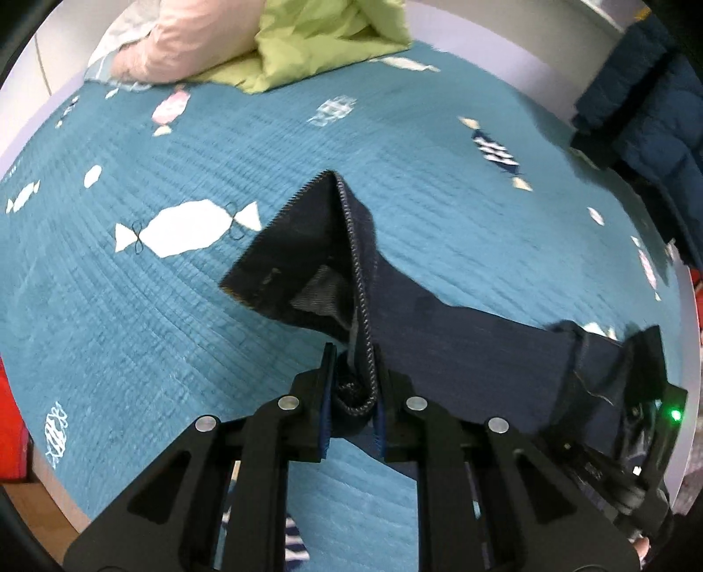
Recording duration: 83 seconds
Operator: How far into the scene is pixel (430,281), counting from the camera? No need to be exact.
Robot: Around 25 cm.
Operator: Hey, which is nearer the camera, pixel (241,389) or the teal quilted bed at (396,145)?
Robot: Pixel (241,389).
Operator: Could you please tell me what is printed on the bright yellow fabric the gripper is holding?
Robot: The fabric in the gripper is actually dark navy or black, not bright yellow.
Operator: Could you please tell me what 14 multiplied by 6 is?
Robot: It is 84.
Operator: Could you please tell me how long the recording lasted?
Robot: 83 seconds
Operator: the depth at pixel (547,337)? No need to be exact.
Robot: Around 22 cm.
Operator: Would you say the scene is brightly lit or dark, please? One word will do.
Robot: Bright
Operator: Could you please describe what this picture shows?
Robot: A black gripper is holding a piece of dark fabric above a teal quilted surface decorated with candy shapes, with another dark robotic device at the right.
